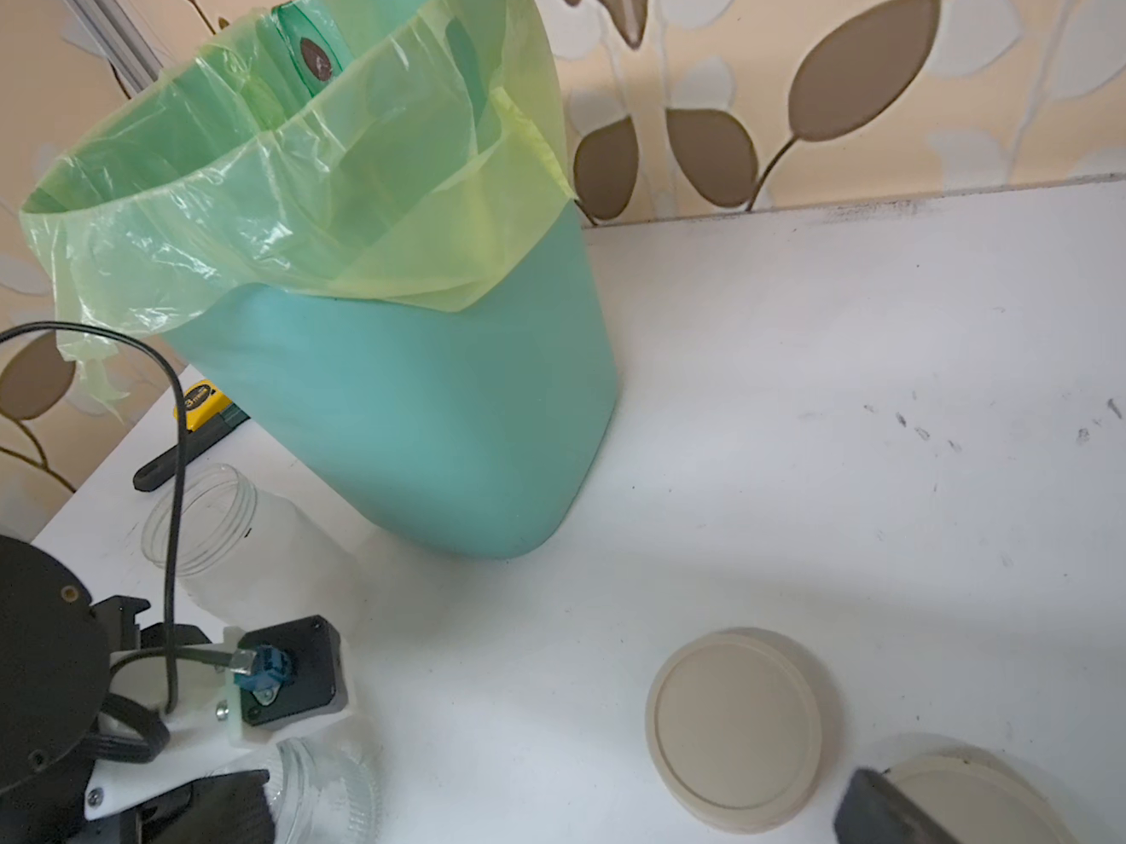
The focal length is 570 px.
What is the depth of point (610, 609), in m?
0.34
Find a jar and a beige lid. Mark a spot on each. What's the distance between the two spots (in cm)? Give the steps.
Jar: at (262, 569), depth ≈ 33.1 cm
Beige lid: at (734, 722), depth ≈ 27.3 cm
Gap in the image plane ≈ 26.0 cm
Depth gap = 33.1 - 27.3 = 5.8 cm
Distance = √(gap in the image plane² + depth gap²) = √(26.0² + 5.8²) = 26.6 cm
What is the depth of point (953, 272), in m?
0.40
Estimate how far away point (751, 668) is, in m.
0.28
